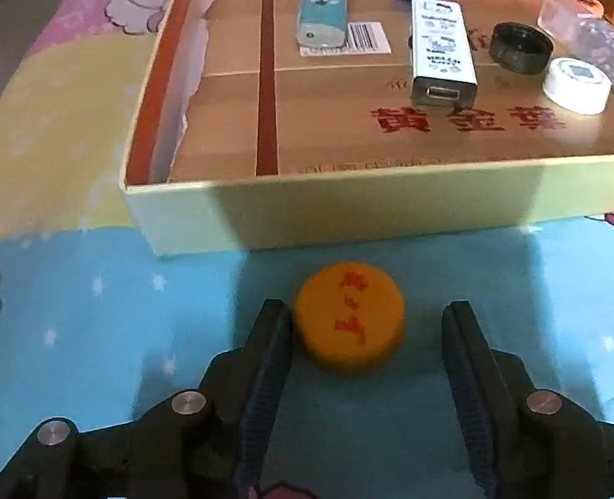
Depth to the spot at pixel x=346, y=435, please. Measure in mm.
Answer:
Somewhere near 114 mm.
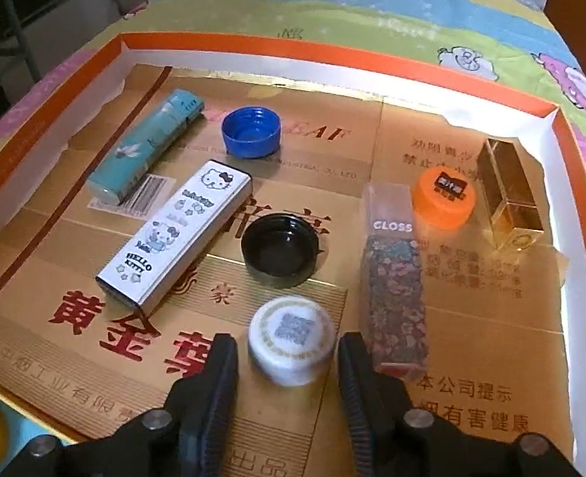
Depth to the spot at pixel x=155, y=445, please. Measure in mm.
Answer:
Somewhere near 70 mm.
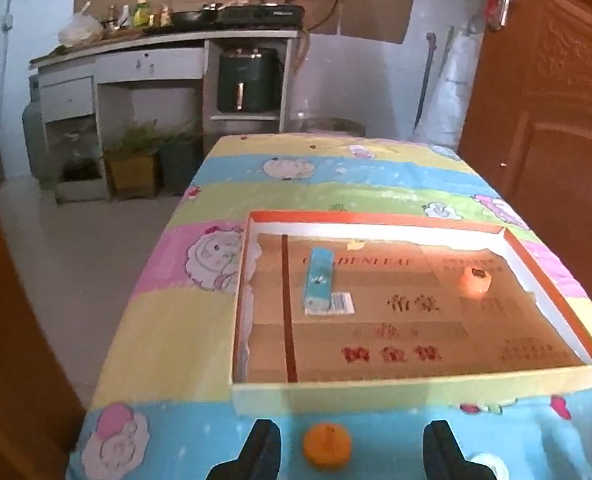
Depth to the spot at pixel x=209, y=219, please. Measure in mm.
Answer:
Somewhere near 472 mm.
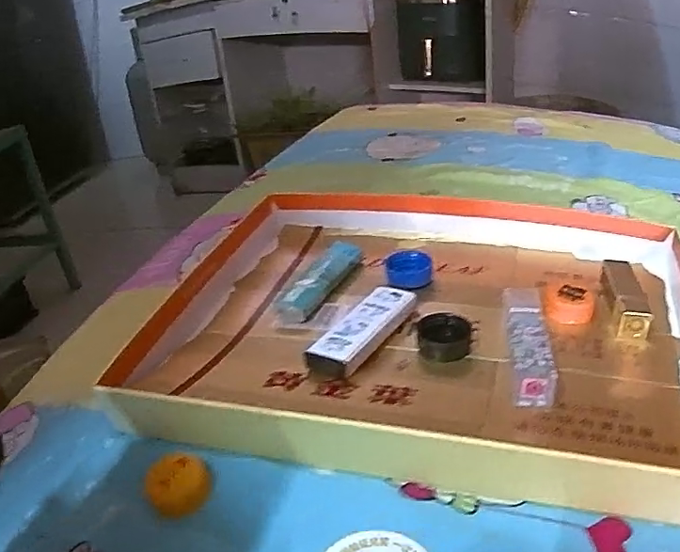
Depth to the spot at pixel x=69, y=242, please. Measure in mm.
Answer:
Somewhere near 2014 mm.
